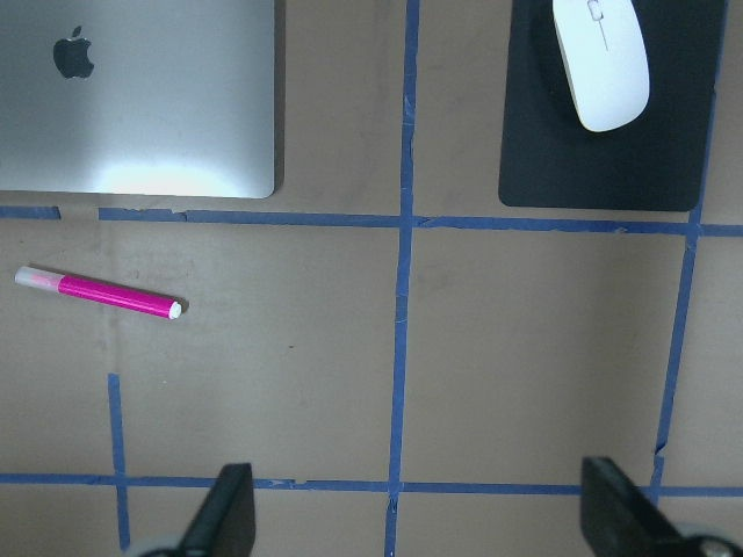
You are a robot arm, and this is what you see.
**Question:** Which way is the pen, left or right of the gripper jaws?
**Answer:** left

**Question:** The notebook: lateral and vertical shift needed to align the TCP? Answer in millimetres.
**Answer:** 193 to the left, 153 up

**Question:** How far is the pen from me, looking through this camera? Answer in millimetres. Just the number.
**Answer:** 439

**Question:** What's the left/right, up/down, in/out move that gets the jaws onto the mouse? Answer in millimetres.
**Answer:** 154 to the right, 188 up, 259 forward

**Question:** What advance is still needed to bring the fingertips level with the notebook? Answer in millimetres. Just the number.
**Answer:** 274

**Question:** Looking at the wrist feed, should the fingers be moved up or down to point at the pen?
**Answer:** up

